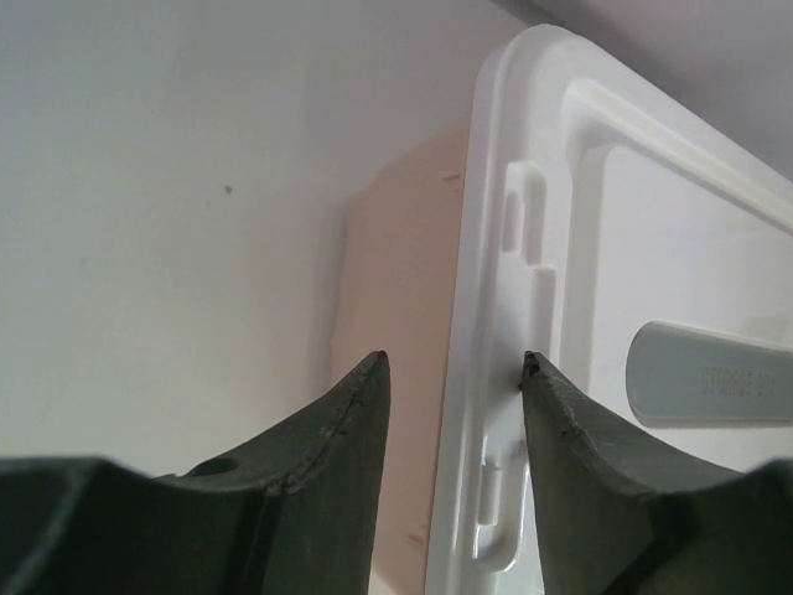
1. What is the separation between the fingertips and the white lid? Tell me briefly.
7.9 cm, roughly.
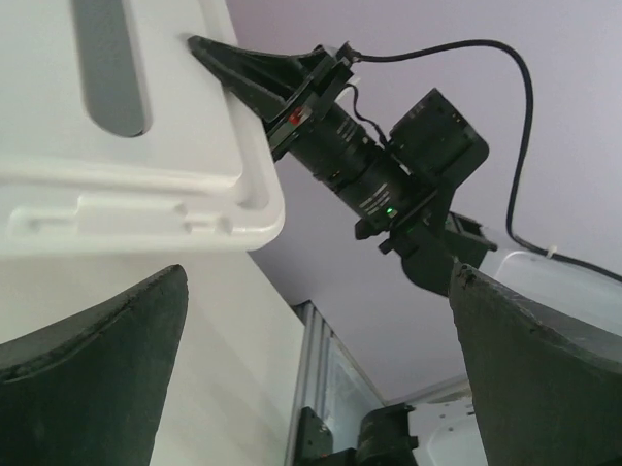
2. What is the separation between the fingertips and the white lid @ <14, 181>? Tell me briefly.
14.9 cm, roughly.
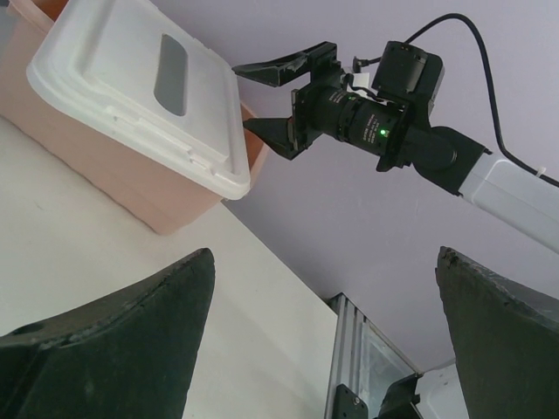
3. What is the separation between the fingertips and the white lid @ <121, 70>? Tell me briefly.
31.3 cm, roughly.
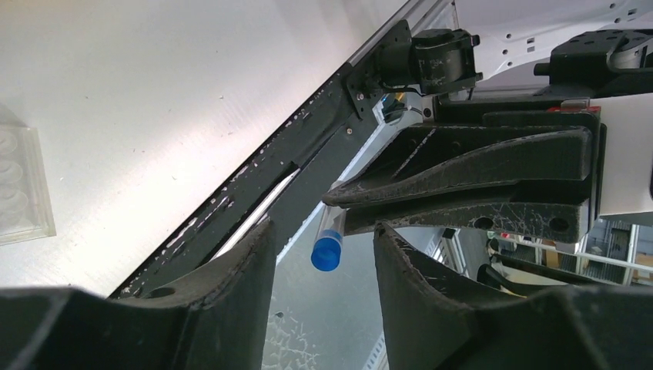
4. What is the separation between the fingertips and the blue cap? Tell me briefly.
1.4 cm, roughly.
